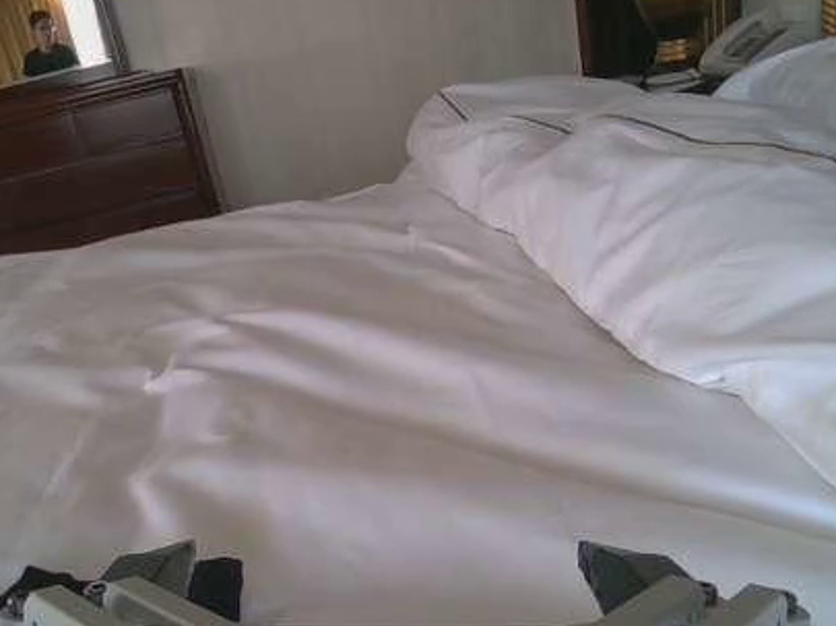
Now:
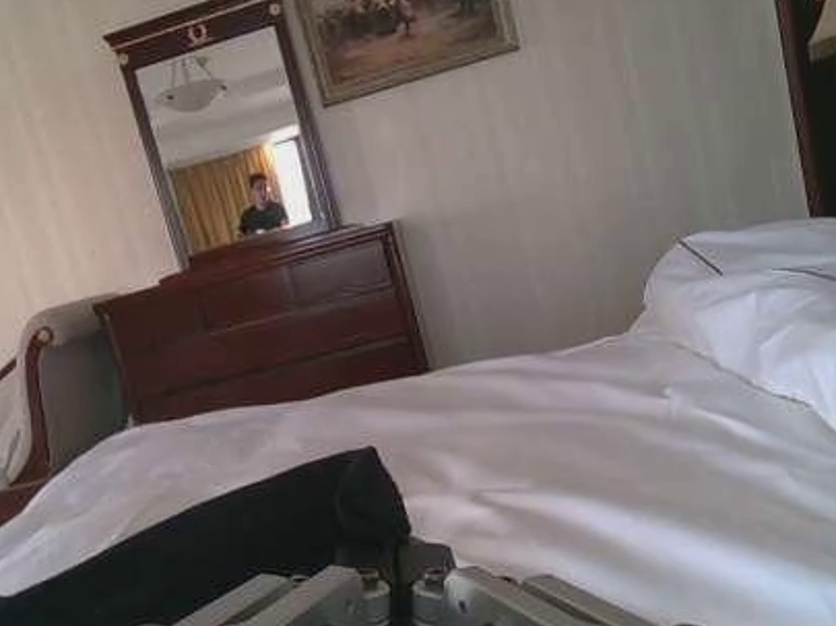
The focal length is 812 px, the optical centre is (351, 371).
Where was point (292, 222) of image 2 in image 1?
[82, 66]
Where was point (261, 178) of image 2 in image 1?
[45, 16]
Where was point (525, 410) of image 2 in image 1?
[283, 247]
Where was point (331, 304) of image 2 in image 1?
[119, 155]
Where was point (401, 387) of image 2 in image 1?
[173, 231]
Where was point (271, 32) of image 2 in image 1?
out of view
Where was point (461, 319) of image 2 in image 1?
[257, 174]
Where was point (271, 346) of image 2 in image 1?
[56, 198]
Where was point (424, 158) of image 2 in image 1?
[216, 0]
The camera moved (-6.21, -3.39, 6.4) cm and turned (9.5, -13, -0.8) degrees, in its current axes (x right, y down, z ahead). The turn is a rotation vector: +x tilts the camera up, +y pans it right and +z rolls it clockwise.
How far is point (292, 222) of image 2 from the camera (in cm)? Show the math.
Same point in image 1: (82, 66)
Lens distortion: small
Without the rotation = (82, 66) rotated by (-9.5, 13, 0.8) degrees = (286, 220)
Disparity in x = 286 - 292 = -6 px, too small to triangulate
Estimated depth ≈ 333.0 cm
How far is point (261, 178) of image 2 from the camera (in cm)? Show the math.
Same point in image 1: (45, 16)
Lens distortion: small
Without the rotation = (45, 16) rotated by (-9.5, 13, 0.8) degrees = (256, 179)
Disparity in x = 256 - 261 = -5 px, too small to triangulate
Estimated depth ≈ 330.8 cm
